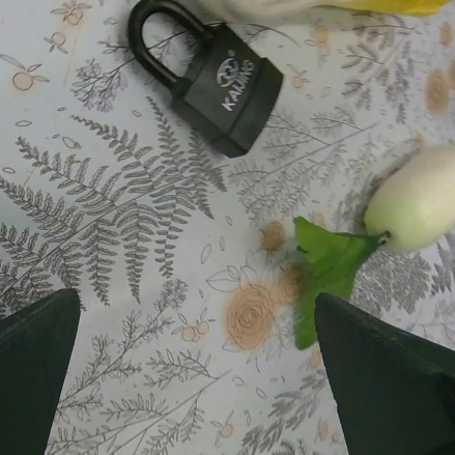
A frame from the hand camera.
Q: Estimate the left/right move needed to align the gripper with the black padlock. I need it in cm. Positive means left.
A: -1.5
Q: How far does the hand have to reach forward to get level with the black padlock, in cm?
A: 12.1
